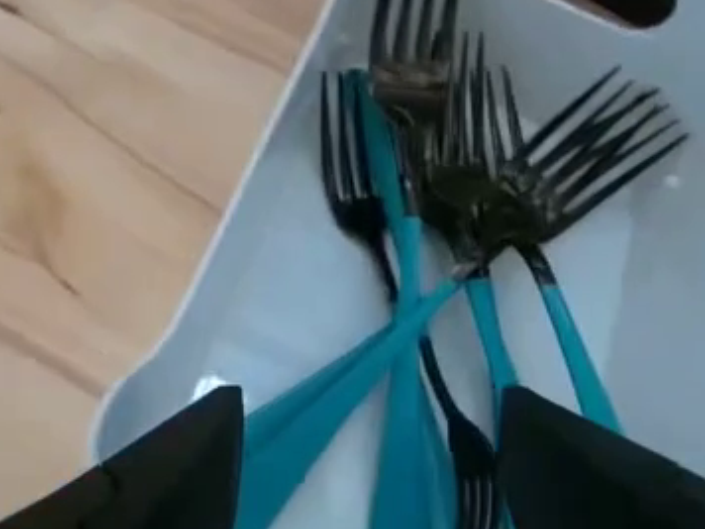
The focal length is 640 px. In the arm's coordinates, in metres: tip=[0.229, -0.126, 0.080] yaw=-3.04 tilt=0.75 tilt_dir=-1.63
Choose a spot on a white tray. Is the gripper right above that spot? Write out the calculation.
White tray: pixel (698, 262)
Going straight down, the gripper lands at: (312, 471)
Gap right in the image ≈ 0.112 m
Gap up in the image ≈ 0.059 m
Image right, in the arm's axes = (cos(yaw), sin(yaw)) = (cos(-3.04), sin(-3.04)) = (-0.995, -0.101)
Image up, in the arm's axes = (-sin(yaw), cos(yaw)) = (0.101, -0.995)
Move = gap right × image right + gap up × image up = 0.112 × (-0.995, -0.101) + 0.059 × (0.101, -0.995) = (-0.105, -0.070) m
Target = tip + move = (0.229, -0.126) + (-0.105, -0.070) = (0.124, -0.196) m
Distance to move = √((-0.105)² + (-0.070)²) = 0.126 m
Lined up (within 0.02 m)? 0.126 ≥ 0.02, so no
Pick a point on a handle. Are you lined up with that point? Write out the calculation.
Handle: pixel (276, 462)
Going straight down, the gripper lands at: (312, 471)
Gap right in the image ≈ -0.010 m
Gap up in the image ≈ 0.002 m
Image right, in the arm's axes = (cos(yaw), sin(yaw)) = (cos(-3.04), sin(-3.04)) = (-0.995, -0.101)
Image up, in the arm's axes = (-sin(yaw), cos(yaw)) = (0.101, -0.995)
Move = gap right × image right + gap up × image up = -0.010 × (-0.995, -0.101) + 0.002 × (0.101, -0.995) = (0.010, -0.001) m
Target = tip + move = (0.229, -0.126) + (0.010, -0.001) = (0.239, -0.127) m
Distance to move = √(0.010² + (-0.001)²) = 0.010 m
Lined up (within 0.02 m)? 0.010 < 0.02, so yes
